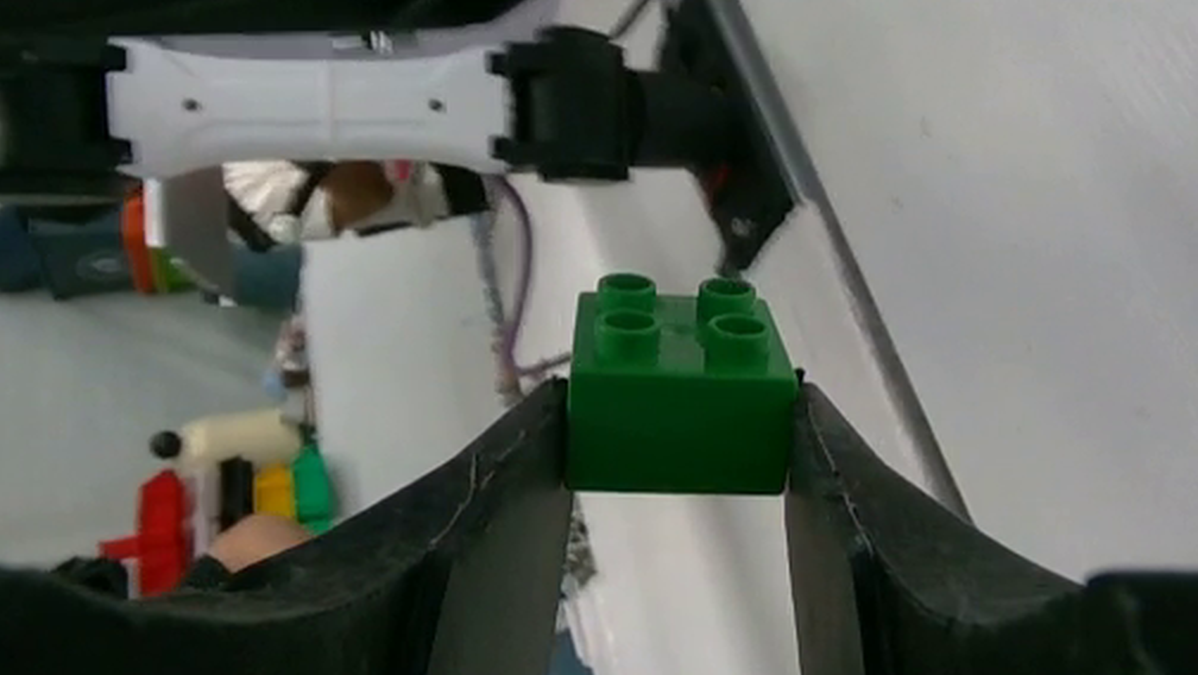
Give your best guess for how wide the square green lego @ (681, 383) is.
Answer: About 3cm, judging by the image.
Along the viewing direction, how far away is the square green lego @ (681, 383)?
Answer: Close to 13cm.
